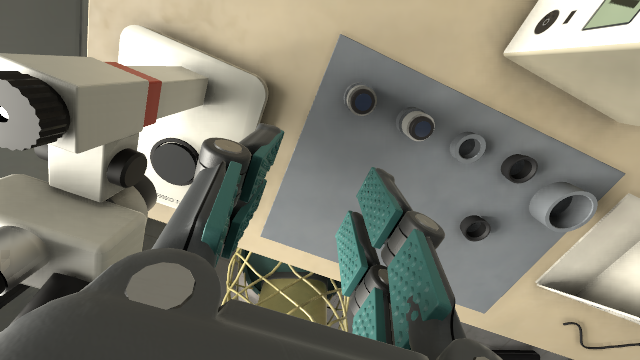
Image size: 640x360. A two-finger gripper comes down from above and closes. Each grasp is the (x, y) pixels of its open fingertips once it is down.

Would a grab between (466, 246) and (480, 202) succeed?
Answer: Yes

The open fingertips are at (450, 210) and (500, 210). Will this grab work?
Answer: No

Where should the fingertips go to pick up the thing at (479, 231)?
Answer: [[455, 237], [489, 213]]

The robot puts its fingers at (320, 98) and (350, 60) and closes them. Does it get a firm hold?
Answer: No

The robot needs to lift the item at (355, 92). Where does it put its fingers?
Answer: [[345, 117], [373, 79]]

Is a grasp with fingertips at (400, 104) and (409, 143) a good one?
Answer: Yes

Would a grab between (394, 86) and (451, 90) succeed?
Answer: No

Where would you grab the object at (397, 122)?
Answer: [[398, 141], [424, 102]]

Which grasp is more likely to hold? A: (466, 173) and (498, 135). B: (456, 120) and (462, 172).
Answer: B

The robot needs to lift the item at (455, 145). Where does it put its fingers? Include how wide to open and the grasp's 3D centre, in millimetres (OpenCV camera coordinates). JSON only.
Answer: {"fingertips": [[450, 165], [480, 125]], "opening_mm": 61, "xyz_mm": [194, -46, 337]}

